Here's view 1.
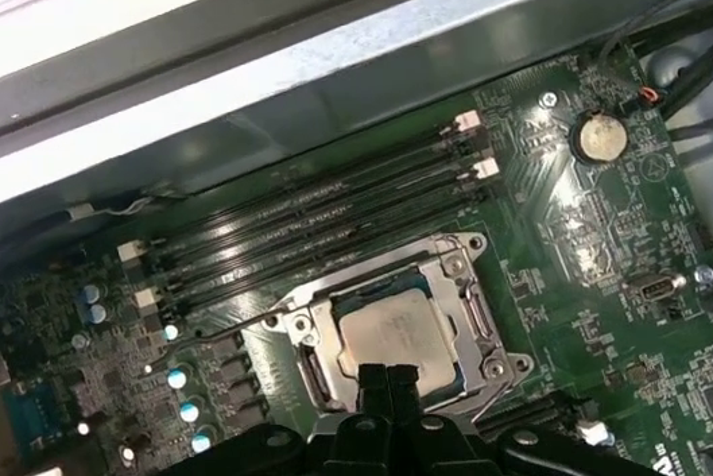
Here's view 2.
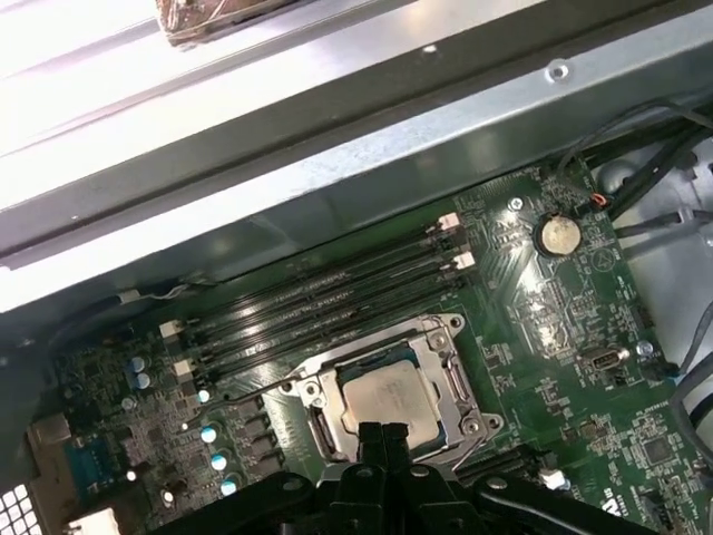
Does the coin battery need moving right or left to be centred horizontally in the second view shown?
Left
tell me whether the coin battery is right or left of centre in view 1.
Right
